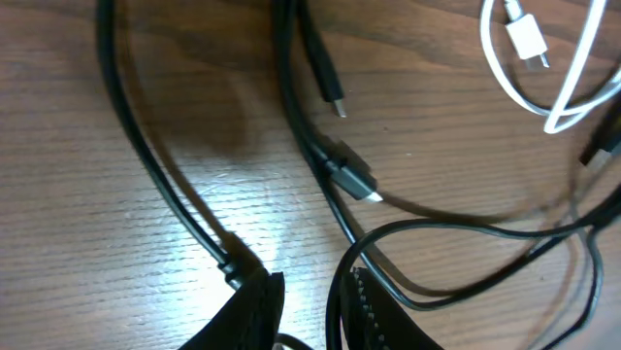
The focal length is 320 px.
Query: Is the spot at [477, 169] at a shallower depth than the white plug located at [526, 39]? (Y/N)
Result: N.
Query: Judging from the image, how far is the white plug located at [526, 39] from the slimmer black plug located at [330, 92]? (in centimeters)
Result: Roughly 9.3 cm.
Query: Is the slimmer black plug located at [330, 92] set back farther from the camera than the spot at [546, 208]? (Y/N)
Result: N.
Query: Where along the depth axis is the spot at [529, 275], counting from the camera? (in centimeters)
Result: Roughly 19.9 cm.
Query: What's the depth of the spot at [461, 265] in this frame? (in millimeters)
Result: Roughly 180 mm.
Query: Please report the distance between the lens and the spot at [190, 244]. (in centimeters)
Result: Roughly 13.3 cm.
